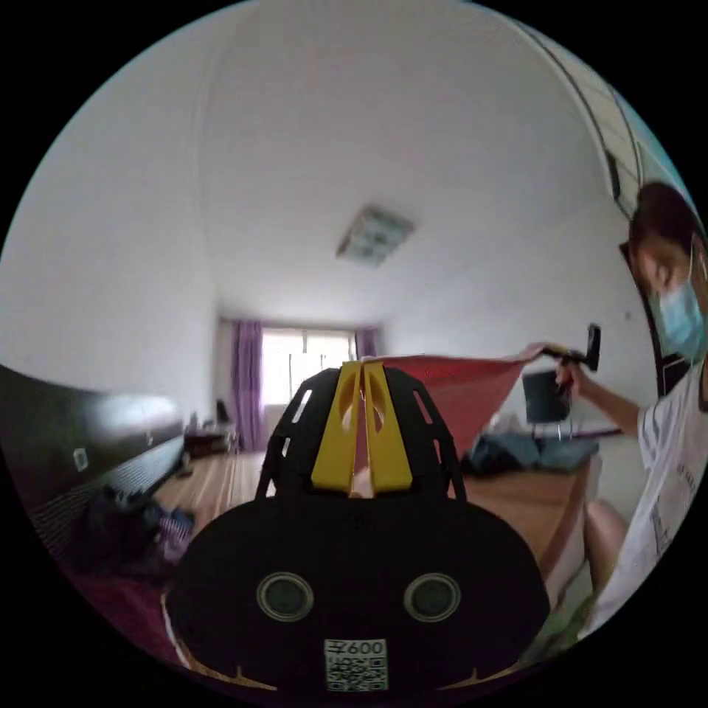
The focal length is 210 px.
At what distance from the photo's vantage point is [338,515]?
48 millimetres
